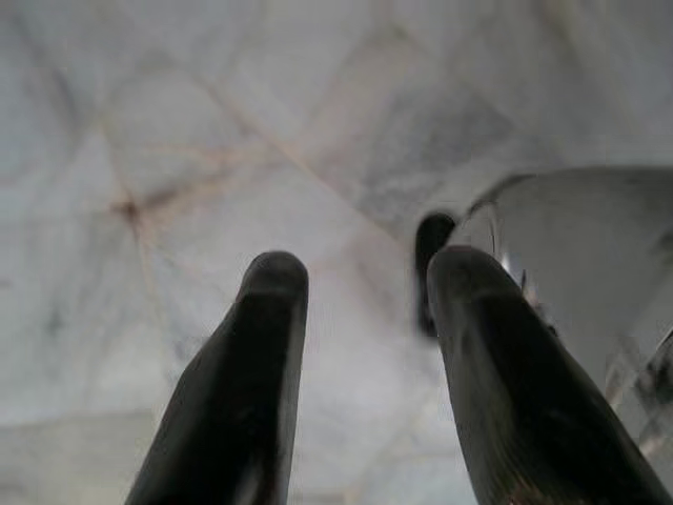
**Relative to the camera, is point <548, 346> farther off than point <230, 123>? Yes or no?**
No.

**What's the spatial distance between point <230, 123> and point <332, 433>?**
18.9 inches.

**What's the depth of point <332, 433> in this frame?**
25.0 inches.

**Can you tell how far point <118, 154> is from the camera?**
24.6 inches.

**how far away is point <329, 113> from the camera in this shot**
24.1 inches.

